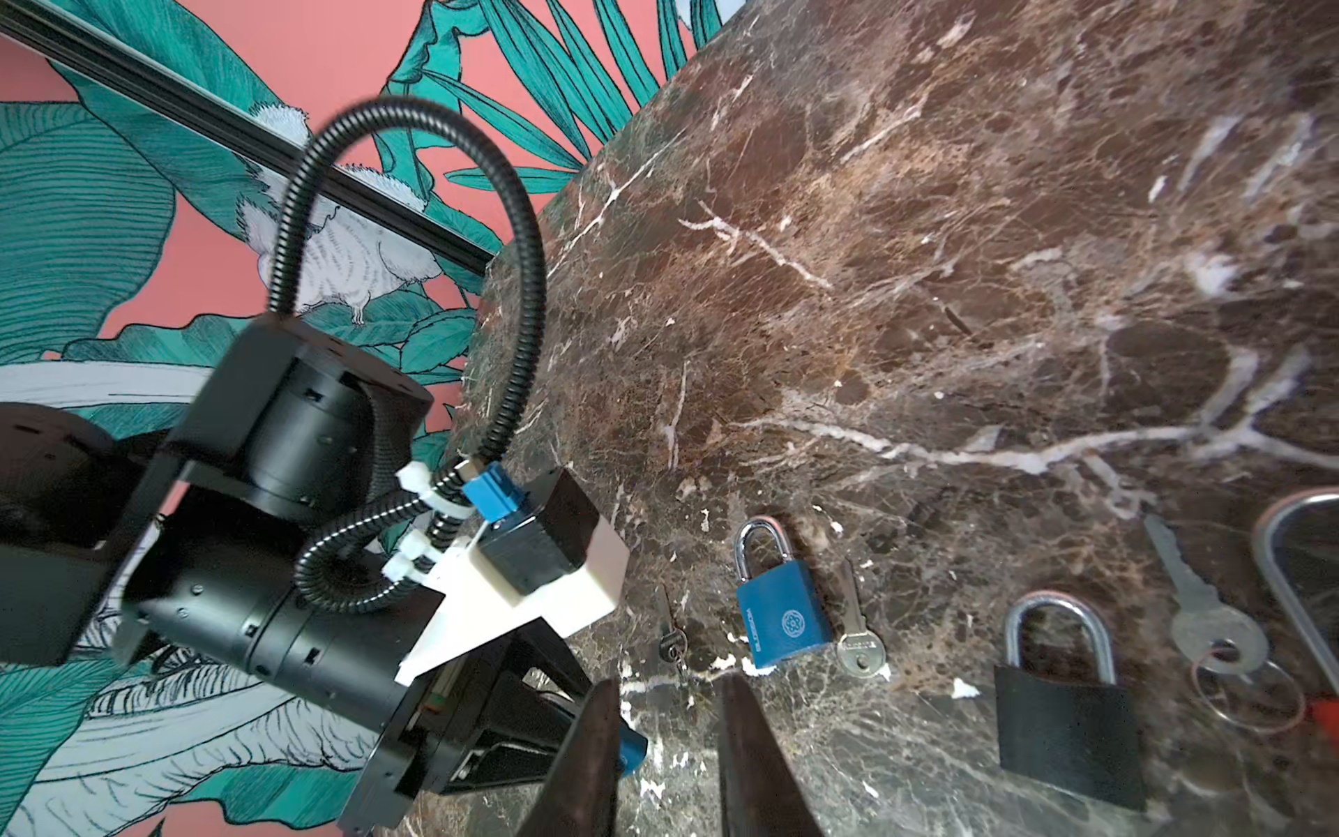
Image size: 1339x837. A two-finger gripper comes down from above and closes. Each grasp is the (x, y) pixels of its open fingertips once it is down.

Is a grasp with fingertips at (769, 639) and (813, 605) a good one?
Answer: No

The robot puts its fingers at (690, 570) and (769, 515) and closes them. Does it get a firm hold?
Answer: No

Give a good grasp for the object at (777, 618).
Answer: [[733, 605], [833, 558]]

